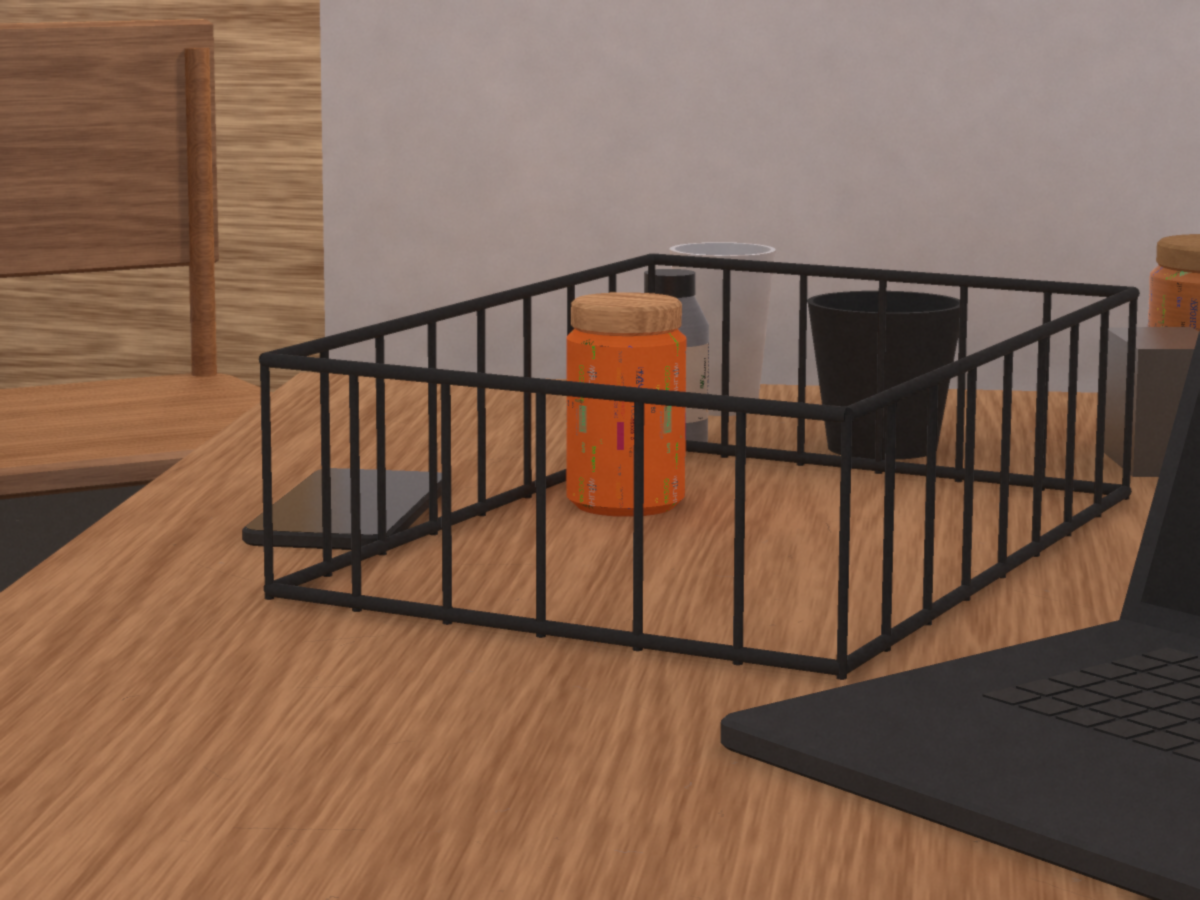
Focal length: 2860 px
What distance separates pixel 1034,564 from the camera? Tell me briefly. Close to 1.39 m.
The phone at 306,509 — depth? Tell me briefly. 1.46 m.
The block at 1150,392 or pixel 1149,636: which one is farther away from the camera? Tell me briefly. The block at 1150,392.
